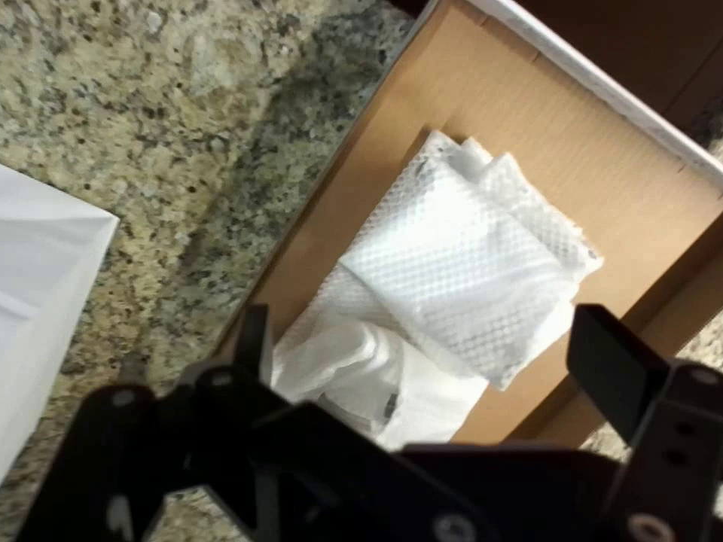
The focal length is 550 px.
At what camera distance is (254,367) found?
124mm

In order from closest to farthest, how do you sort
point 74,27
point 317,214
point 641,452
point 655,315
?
point 641,452 → point 74,27 → point 317,214 → point 655,315

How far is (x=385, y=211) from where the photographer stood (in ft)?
1.271

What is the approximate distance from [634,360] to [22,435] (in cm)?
44.5

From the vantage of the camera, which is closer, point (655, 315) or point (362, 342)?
point (362, 342)

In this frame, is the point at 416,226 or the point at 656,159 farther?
the point at 656,159

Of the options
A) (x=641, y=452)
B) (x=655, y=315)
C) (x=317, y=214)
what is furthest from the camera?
(x=655, y=315)

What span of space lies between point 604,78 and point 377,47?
149mm

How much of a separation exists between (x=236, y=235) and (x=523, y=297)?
21.2 cm

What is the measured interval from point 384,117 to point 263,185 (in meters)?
0.100

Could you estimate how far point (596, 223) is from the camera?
1.485 feet

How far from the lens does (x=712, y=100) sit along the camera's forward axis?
43.0 cm

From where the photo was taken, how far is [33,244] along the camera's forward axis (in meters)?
0.316

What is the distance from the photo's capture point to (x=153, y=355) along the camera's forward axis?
1.480 feet

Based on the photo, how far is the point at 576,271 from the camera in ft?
1.338

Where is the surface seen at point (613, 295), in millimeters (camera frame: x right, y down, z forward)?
(211, 21, 483)

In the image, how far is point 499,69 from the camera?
389mm

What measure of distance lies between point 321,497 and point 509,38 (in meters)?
0.369

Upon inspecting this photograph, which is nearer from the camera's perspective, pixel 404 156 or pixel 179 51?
pixel 179 51

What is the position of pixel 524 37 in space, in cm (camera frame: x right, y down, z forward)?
(10.9, -15.7, 38.0)

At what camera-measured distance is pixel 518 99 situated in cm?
40.1

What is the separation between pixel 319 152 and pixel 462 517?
1.146ft

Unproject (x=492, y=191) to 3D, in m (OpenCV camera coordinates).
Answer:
(0.090, -0.055, 0.389)
